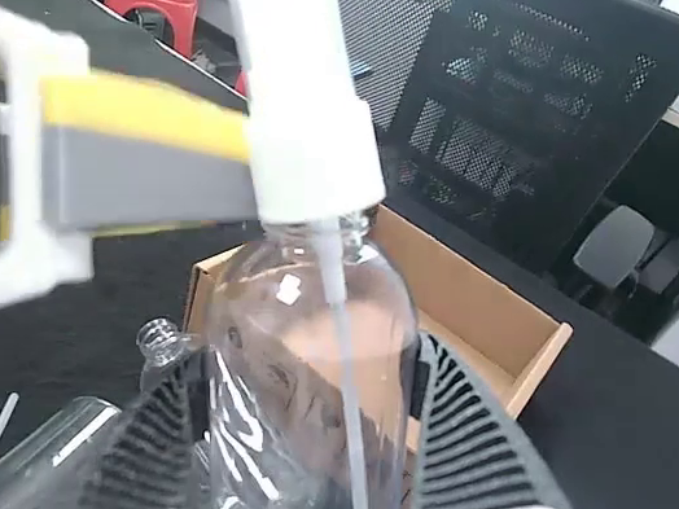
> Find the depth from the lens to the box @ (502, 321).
367 mm
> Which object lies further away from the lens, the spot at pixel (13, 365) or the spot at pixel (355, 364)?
The spot at pixel (13, 365)
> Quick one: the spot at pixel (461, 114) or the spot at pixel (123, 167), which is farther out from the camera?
The spot at pixel (461, 114)
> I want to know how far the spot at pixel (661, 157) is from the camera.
1409 mm
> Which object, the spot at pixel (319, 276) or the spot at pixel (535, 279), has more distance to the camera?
The spot at pixel (535, 279)
